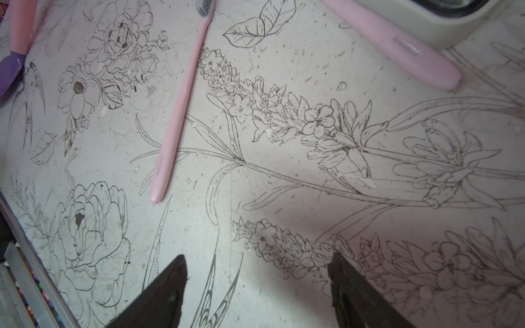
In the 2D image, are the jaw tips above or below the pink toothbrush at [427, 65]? In the 2D image, the jaw tips are below the pink toothbrush at [427, 65].
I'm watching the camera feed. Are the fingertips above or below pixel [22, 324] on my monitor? In the image, the fingertips are above pixel [22, 324].
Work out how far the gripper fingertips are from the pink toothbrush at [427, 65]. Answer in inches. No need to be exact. I'd put it at 6 in.
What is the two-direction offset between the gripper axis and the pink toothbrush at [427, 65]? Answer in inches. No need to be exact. Move the gripper 4 in to the right and 3 in up.
